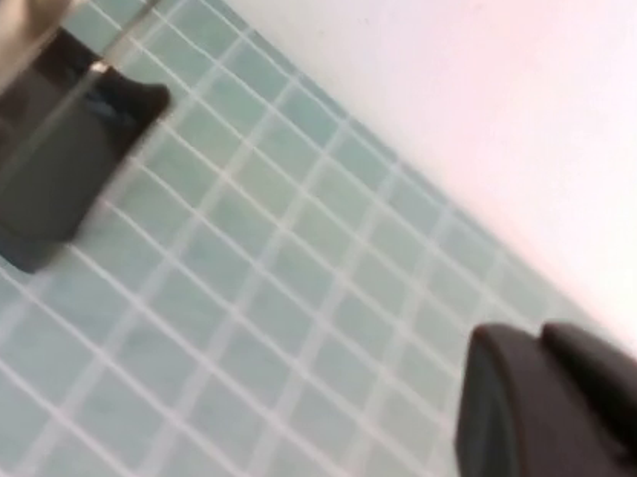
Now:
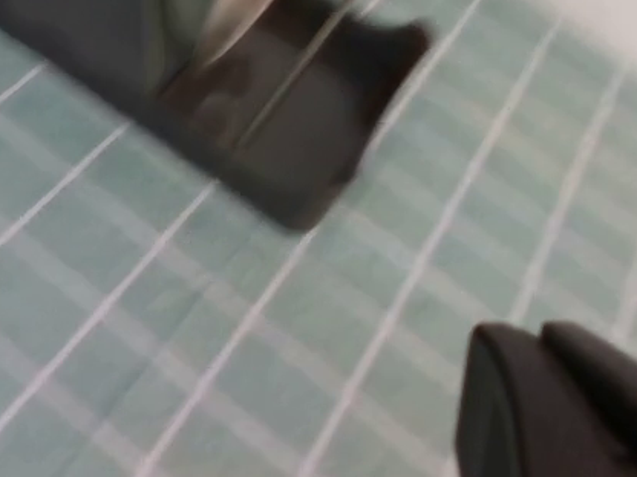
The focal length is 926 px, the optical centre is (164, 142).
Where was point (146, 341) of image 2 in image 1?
out of view
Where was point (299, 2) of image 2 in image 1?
[63, 51]
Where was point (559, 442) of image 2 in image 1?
on the gripper
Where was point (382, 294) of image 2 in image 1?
[95, 330]
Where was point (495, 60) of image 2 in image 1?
[234, 111]
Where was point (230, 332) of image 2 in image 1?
out of view
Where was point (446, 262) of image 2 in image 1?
[157, 300]
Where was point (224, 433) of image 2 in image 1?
out of view
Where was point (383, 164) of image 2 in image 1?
[117, 209]
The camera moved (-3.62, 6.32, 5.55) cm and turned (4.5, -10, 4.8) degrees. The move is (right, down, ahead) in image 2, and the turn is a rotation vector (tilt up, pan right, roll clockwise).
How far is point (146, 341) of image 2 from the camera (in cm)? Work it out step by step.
Match in image 1: out of view, so can't triangulate
Depth: about 33.8 cm
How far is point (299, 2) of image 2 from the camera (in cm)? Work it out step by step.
Match in image 1: (63, 51)
Lens distortion: small
With the camera's turn undone = (63, 51) rotated by (-4.5, 10, -4.8) degrees = (221, 126)
Shift in y = 126 - 2 = 124 px
Pixels from centre = 126 - 142 = -16 px
Depth = (focal length * move down - pixels from centre * move ahead) / shift = (926 * 6.32 - (-16) * 5.55) / 124 = (5852.32 - (-88.8)) / 124 = 5941.12 / 124 = 47.9 cm
